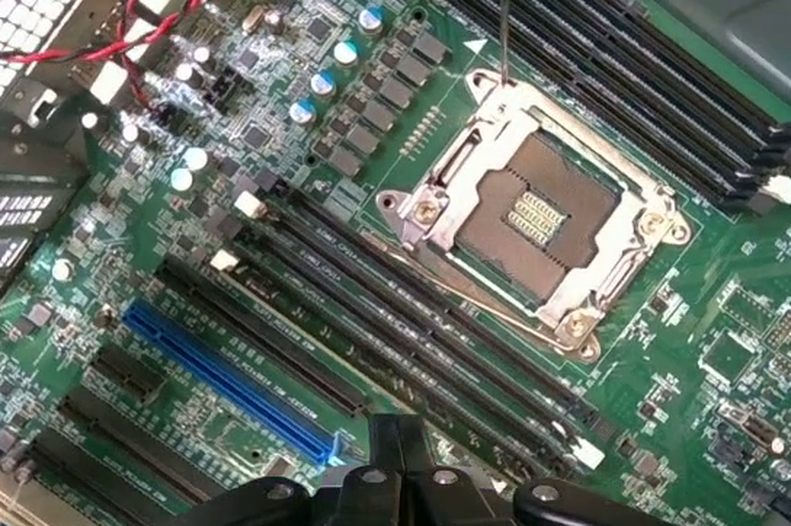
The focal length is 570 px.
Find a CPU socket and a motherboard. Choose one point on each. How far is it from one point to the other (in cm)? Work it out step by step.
CPU socket: at (538, 209), depth ≈ 21.6 cm
Motherboard: at (370, 137), depth ≈ 20.9 cm
Difference in the image plane ≈ 6.9 cm
Depth difference = 21.6 - 20.9 = 0.7 cm
Distance = √(difference in the image plane² + depth difference²) = √(6.9² + 0.7²) = 6.9 cm
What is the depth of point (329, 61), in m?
0.215
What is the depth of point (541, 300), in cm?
21.5
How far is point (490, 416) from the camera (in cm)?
21.7
